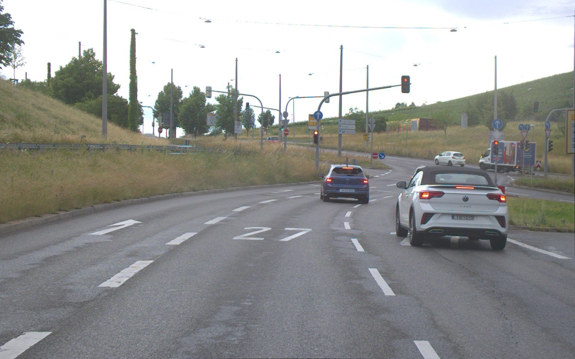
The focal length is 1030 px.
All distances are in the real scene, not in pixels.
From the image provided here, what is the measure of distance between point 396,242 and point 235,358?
42.6 feet

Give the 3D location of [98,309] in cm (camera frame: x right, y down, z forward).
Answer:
(-190, 135, 1037)

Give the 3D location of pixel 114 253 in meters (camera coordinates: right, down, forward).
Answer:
(-2.72, 1.23, 16.27)

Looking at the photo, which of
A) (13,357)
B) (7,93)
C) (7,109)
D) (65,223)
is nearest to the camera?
(13,357)

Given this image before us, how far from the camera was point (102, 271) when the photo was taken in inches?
533

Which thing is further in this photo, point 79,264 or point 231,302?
point 79,264

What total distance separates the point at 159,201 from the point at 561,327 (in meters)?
24.5

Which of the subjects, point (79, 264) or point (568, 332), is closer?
point (568, 332)

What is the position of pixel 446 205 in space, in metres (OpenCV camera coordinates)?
(2.88, 0.52, 18.33)

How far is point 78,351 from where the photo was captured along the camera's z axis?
8.09 m

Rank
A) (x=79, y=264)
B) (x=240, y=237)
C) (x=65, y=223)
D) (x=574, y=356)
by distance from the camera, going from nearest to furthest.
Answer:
(x=574, y=356) → (x=79, y=264) → (x=240, y=237) → (x=65, y=223)

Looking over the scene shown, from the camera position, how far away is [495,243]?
1884 centimetres

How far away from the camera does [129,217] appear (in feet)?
84.4

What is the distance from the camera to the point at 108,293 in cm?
1162

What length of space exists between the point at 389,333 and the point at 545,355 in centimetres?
144

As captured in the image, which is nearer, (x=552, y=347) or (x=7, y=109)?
(x=552, y=347)

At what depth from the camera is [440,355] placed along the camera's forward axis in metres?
8.41

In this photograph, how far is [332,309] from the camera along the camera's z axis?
10721 mm

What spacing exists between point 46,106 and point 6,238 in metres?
59.4

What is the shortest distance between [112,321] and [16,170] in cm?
1700

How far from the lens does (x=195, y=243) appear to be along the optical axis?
1862cm

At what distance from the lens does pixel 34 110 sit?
69466mm

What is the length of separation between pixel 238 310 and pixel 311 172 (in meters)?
50.7
